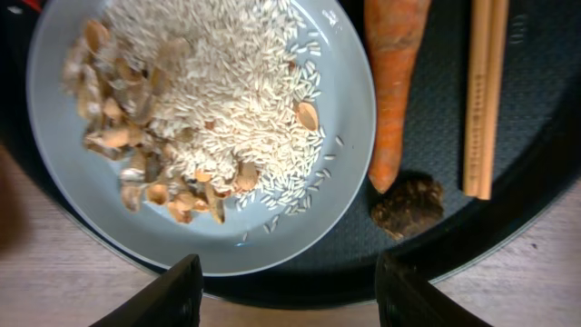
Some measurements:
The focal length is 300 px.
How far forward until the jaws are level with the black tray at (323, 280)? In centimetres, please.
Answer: about 8.0 centimetres
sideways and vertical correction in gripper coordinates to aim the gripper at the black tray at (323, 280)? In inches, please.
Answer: 0.9 inches to the right, 3.7 inches down
